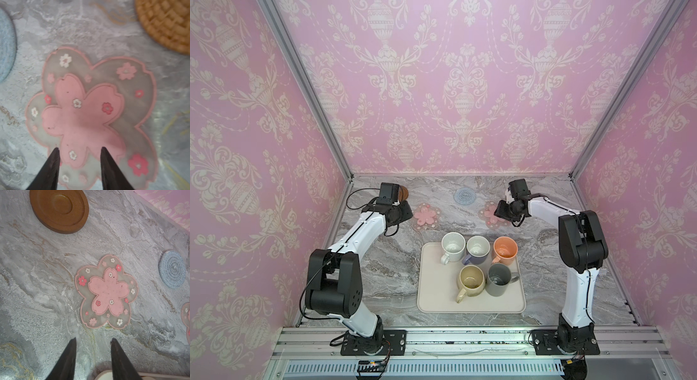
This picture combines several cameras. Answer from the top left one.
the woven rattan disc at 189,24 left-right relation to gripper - right
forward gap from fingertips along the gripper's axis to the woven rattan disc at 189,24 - 25 mm
